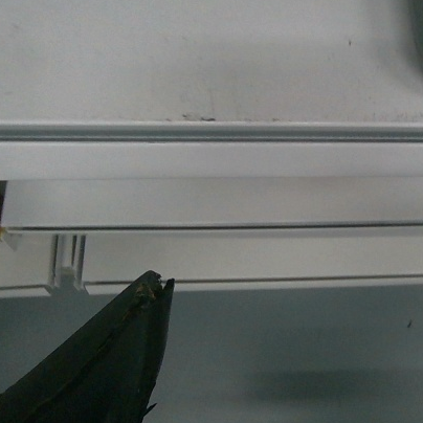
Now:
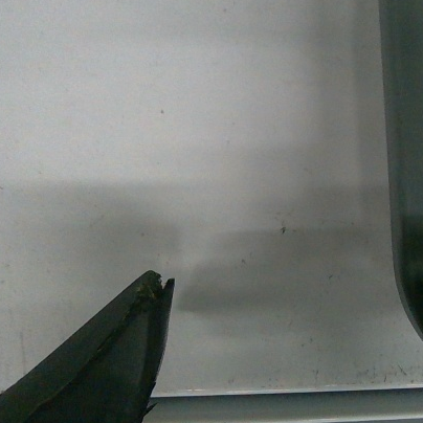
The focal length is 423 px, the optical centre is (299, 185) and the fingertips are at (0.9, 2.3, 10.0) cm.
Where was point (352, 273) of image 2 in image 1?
[390, 67]
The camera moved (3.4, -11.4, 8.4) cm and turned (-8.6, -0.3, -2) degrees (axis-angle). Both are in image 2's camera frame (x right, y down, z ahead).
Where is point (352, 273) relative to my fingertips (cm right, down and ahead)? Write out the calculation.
Same point in image 1: (390, 67)
Lens distortion: small
Without the rotation = (390, 67) rotated by (8.6, 0.3, 2) degrees = (403, -2)
Parallax in y = -2 − 273 = -275 px
Pixels from centre = -2 − 185 = -187 px
Depth = (focal length × move down − pixels from centre × move ahead) ÷ parallax = (423 × (-11.4) − (-187) × 8.4) ÷ (-275) = (-4822.2 − (-1570.8)) ÷ (-275) = -3251.4 ÷ (-275) = 11.8 cm
Right of the camera = (x − centre x) × depth ÷ focal length = (352 − 299) × 11.8 ÷ 423 = 1.5 cm
Down from the camera = (y − centre y) × depth ÷ focal length = (273 − 185) × 11.8 ÷ 423 = 2.5 cm
Offset = (right, down, depth) − fingertips = (1.5, 2.5, 11.8) − (0.9, 2.3, 10.0) = (0.6, 0.2, 1.8) cm
Would the fingertips close on that exact spot? maybe
